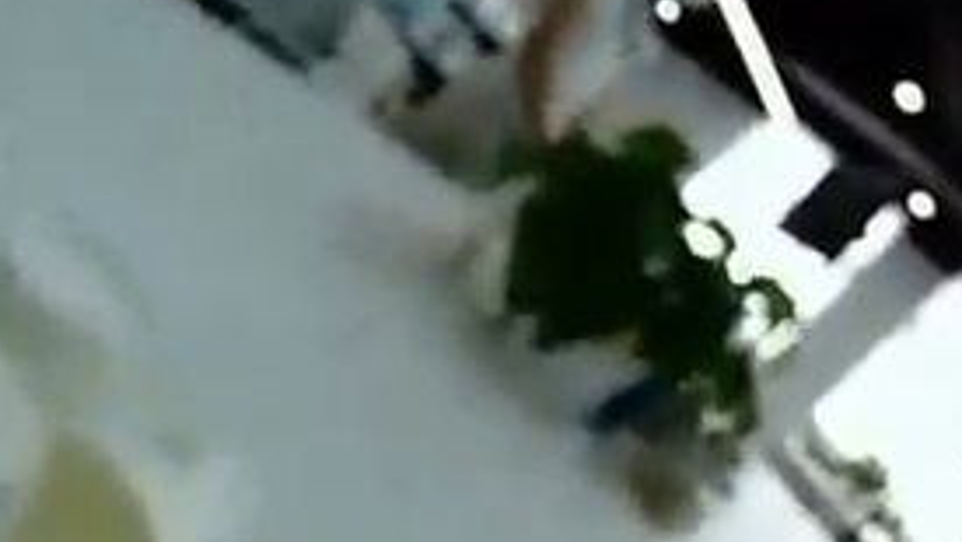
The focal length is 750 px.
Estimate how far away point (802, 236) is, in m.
2.28
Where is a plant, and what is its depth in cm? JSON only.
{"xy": [610, 264], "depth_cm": 72.9}
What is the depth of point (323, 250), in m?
0.63
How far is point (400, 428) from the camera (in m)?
0.50
